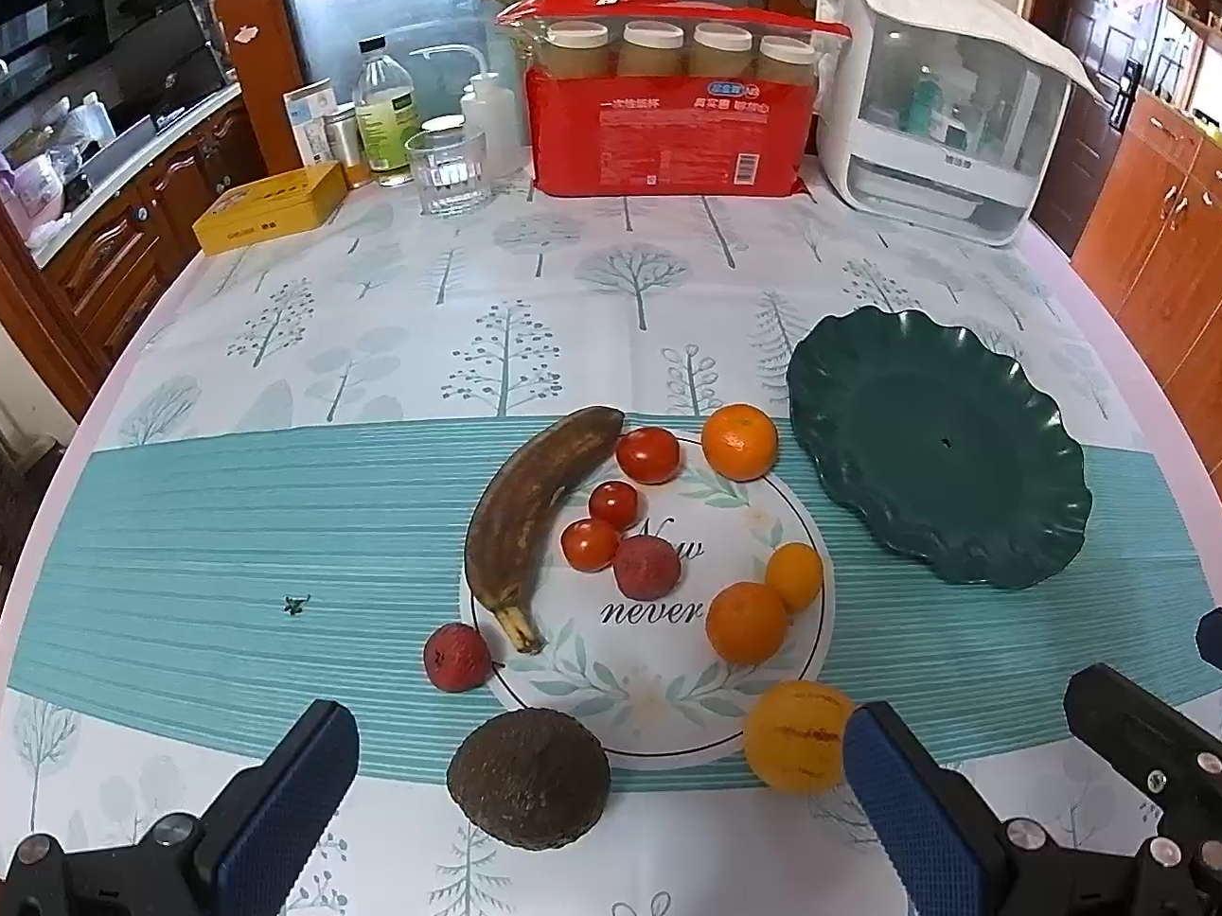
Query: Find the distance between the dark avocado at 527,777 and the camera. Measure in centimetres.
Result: 20.3 cm
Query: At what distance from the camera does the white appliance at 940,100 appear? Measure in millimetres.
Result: 388 mm
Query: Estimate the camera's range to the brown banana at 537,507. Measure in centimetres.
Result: 30.5 cm
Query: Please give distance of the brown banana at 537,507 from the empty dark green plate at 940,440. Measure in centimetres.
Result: 27.4 cm
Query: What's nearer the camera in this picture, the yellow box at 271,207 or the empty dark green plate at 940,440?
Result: the empty dark green plate
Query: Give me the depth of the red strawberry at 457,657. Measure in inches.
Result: 10.3 in
